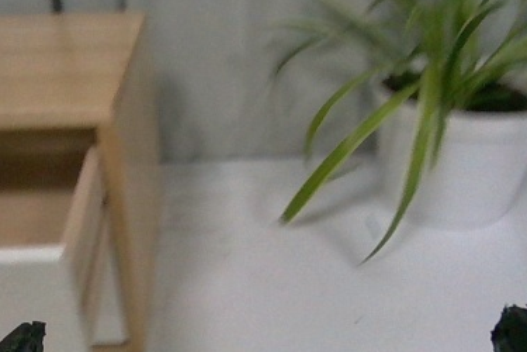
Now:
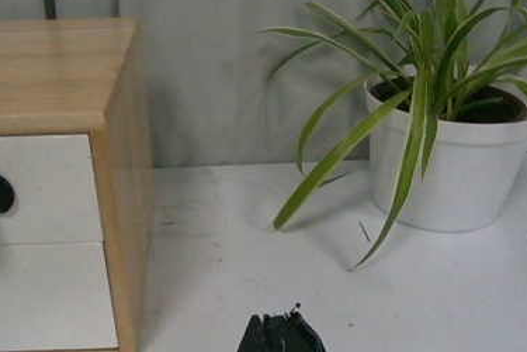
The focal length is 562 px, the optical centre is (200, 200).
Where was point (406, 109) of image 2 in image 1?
[415, 102]
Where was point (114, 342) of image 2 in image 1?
[121, 339]
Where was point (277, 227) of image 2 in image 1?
[285, 222]
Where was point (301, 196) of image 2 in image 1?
[309, 191]
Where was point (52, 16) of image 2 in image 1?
[59, 10]
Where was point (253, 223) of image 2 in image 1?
[261, 218]
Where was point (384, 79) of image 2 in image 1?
[392, 73]
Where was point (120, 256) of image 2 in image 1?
[127, 251]
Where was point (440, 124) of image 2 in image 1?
[449, 118]
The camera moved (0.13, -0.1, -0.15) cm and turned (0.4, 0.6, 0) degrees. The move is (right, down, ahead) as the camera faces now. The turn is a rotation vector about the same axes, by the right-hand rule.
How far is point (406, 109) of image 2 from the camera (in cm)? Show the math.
In image 1: (415, 102)
Lens distortion: small
Corrected for the turn = (415, 102) rotated by (-0.4, -0.6, 0) degrees = (408, 106)
Shift in y = 106 - 109 = -3 px, too small to triangulate
Depth ~ 53.5 cm
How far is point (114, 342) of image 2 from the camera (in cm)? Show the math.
In image 1: (121, 339)
Lens distortion: small
Corrected for the turn = (121, 339) rotated by (-0.4, -0.6, 0) degrees = (115, 343)
Shift in x = 115 - 114 = 1 px, too small to triangulate
Depth ~ 42.8 cm
